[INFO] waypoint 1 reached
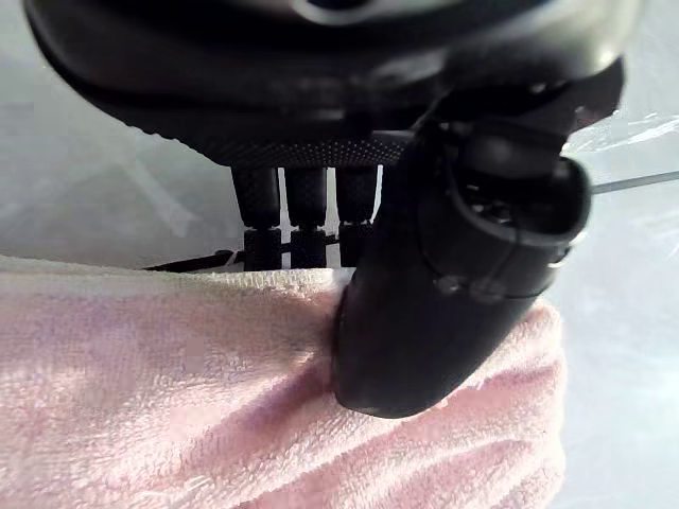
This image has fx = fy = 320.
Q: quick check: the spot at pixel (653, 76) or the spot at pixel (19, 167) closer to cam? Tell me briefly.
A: The nearer one is the spot at pixel (19, 167).
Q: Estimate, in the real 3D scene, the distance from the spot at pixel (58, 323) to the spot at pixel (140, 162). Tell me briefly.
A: Roughly 104 mm.
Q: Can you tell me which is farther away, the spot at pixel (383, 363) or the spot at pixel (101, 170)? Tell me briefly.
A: It's the spot at pixel (101, 170).
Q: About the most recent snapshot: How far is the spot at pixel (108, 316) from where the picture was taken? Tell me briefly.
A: It's 70 mm away.
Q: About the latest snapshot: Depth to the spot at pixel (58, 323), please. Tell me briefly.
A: It's roughly 69 mm from the lens.
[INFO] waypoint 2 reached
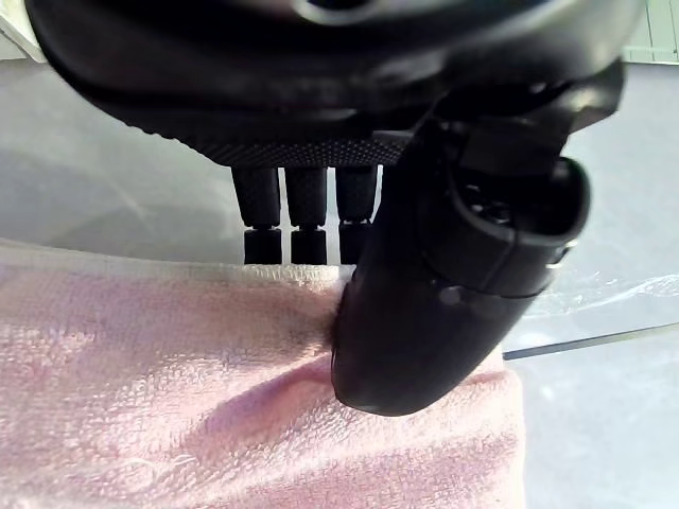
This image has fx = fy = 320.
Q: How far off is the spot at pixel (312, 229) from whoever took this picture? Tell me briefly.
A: Around 138 mm.
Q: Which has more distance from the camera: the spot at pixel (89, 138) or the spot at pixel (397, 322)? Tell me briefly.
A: The spot at pixel (89, 138) is farther.
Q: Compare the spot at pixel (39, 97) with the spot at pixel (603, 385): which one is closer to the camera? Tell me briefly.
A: The closer one is the spot at pixel (39, 97).
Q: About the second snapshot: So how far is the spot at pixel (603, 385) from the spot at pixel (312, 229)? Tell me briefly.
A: Looks like 240 mm.
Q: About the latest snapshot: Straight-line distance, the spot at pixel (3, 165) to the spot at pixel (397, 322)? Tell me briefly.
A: The distance is about 229 mm.
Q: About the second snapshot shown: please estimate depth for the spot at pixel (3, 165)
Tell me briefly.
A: About 168 mm from the camera.
